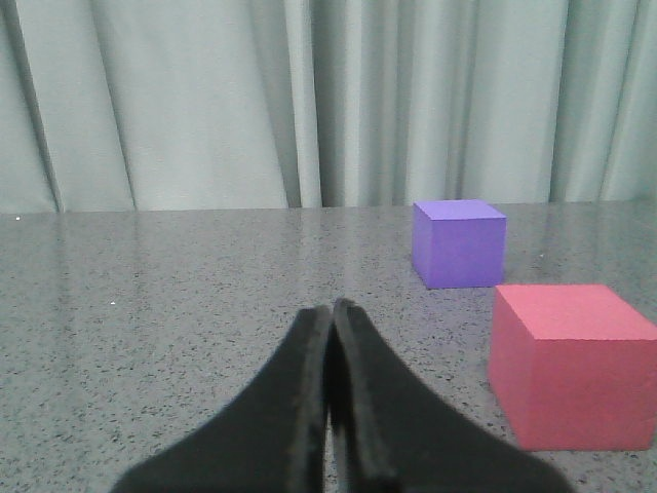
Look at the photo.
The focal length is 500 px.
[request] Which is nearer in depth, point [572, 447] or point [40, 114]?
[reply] Point [572, 447]
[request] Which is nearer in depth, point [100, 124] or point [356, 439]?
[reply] Point [356, 439]
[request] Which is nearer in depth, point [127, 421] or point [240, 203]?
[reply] Point [127, 421]
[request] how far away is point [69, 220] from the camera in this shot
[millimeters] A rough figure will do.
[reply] 621 millimetres
